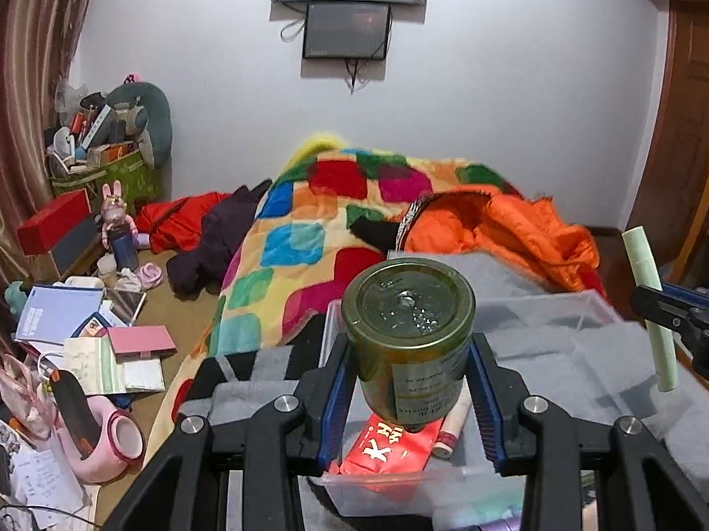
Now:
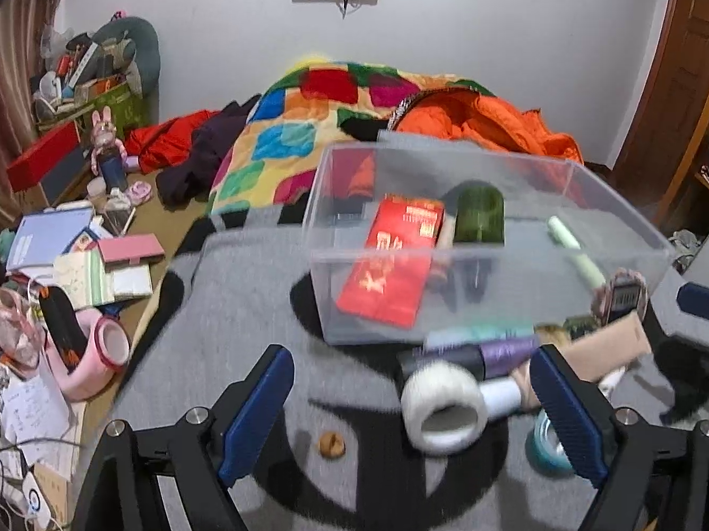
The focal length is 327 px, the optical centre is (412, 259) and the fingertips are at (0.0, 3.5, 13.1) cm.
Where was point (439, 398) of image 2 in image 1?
out of view
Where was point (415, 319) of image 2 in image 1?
[422, 494]
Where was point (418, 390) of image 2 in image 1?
out of view
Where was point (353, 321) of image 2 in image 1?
[364, 495]
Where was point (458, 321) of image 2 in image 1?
[465, 497]
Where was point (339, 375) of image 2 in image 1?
out of view
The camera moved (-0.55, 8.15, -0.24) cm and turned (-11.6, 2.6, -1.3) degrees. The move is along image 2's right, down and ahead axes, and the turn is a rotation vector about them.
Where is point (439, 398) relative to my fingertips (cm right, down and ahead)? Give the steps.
In image 1: out of view, so can't triangulate
Depth by eye ≈ 12.9 cm
Right of the camera ≈ 1.1 cm
Down from the camera ≈ 5.8 cm
From the fingertips = (right, down, depth) − fingertips = (1.1, 5.8, 12.9) − (0.0, 3.5, 13.1) = (1.1, 2.3, -0.2) cm
If I closed now, would that point be between the fingertips? no
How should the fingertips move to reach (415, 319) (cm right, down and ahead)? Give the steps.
In image 1: (422, 494)
Lens distortion: too large to triangulate
Depth by eye ≈ 19.1 cm
Right of the camera = (x − centre x) × depth ÷ focal length = (415 − 412) × 19.1 ÷ 327 = 0.2 cm
Down from the camera = (y − centre y) × depth ÷ focal length = (319 − 259) × 19.1 ÷ 327 = 3.5 cm
From the fingertips = (right, down, depth) − fingertips = (0.2, 3.5, 19.1) − (0.0, 3.5, 13.1) = (0.2, 0.0, 6.0) cm
If I closed now, would that point be between the fingertips? no
